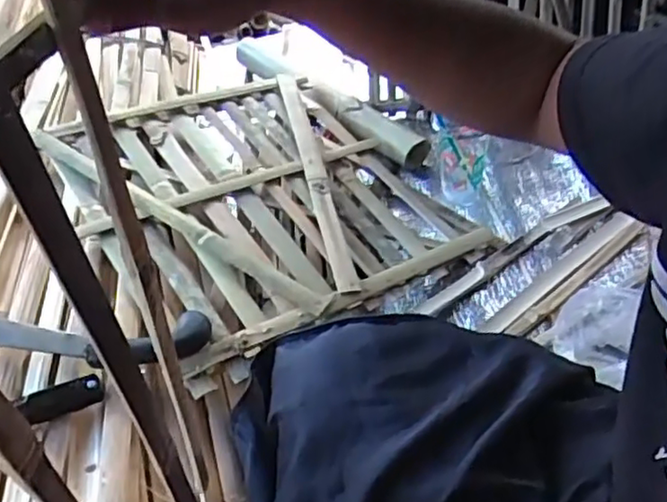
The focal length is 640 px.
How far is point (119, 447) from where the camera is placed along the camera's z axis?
67.4 centimetres

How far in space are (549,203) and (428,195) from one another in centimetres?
19.2

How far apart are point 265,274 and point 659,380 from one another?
1.754ft

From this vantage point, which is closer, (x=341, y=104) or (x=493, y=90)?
(x=493, y=90)

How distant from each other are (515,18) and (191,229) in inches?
20.75

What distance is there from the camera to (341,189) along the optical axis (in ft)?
3.382

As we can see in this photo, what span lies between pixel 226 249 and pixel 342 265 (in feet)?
0.513

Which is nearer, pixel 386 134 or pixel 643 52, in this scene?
pixel 643 52

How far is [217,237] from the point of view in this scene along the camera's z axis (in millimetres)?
853

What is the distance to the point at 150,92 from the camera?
1186 millimetres

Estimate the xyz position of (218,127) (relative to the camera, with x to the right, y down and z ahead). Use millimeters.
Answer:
(-192, -207, 1087)

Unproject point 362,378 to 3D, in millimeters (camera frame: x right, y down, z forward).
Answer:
(28, 123, 622)

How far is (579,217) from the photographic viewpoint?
3.194 ft

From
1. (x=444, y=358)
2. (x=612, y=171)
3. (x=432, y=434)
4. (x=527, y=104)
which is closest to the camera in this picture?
(x=612, y=171)

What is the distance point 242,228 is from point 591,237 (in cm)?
51.1

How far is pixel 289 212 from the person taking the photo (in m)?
0.943

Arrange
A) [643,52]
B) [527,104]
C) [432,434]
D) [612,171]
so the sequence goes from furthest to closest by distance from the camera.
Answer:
[432,434]
[527,104]
[612,171]
[643,52]

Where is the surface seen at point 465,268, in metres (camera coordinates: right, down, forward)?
(0.191, 0.025, 0.931)

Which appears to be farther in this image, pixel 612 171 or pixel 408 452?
pixel 408 452

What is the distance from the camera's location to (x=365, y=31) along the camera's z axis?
450mm

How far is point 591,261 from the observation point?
35.93 inches

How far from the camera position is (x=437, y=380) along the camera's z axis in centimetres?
61.4

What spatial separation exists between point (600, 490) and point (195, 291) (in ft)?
1.677
